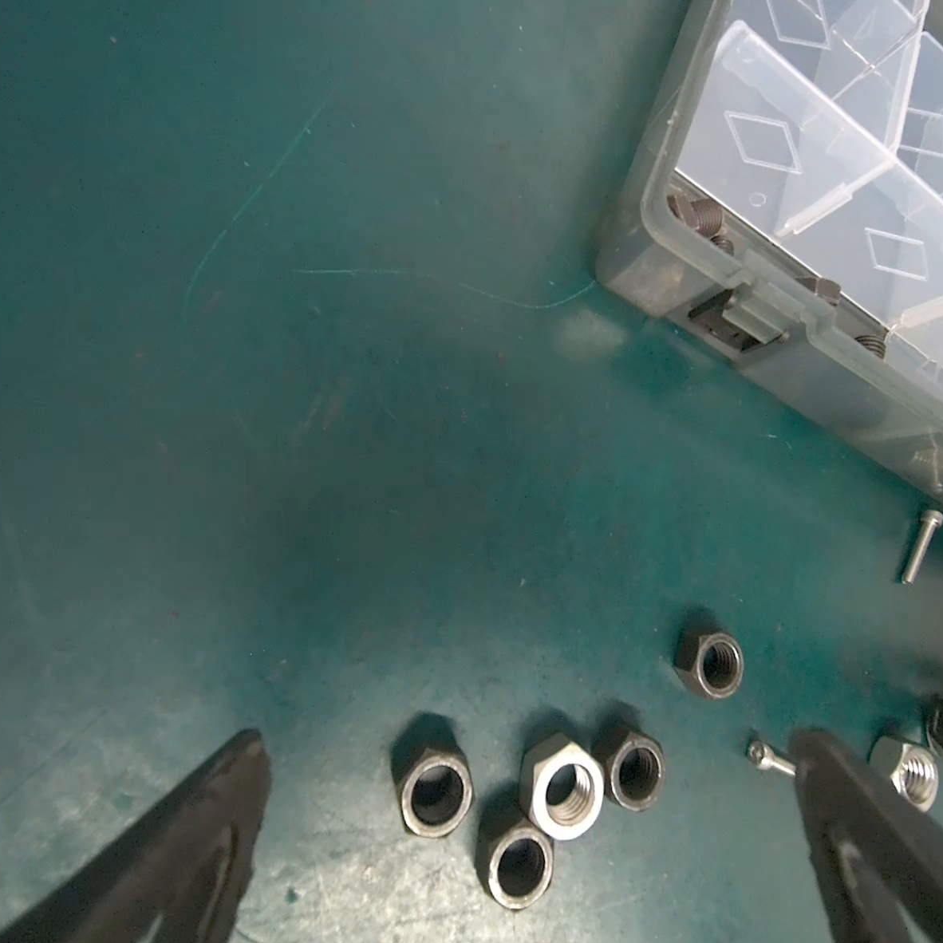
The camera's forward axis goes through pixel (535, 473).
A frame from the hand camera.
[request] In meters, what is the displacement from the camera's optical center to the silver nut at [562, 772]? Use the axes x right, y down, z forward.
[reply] (0.010, 0.090, 0.169)
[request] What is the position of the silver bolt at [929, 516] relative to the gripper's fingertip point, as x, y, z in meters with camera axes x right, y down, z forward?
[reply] (0.186, -0.029, 0.154)
